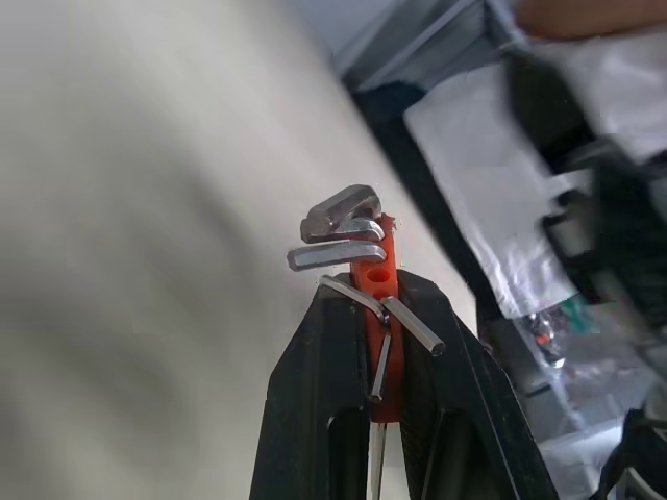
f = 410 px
The spot at (296,368) and the holder near (376,286) sit about 0.025 m from each other.
Given the spot at (78,272) and the holder near (376,286), the farther one from the lens is the spot at (78,272).
The range from the camera to the spot at (296,368) is 0.066 m.
Measured from the camera, the spot at (484,238) is 0.577 m away.
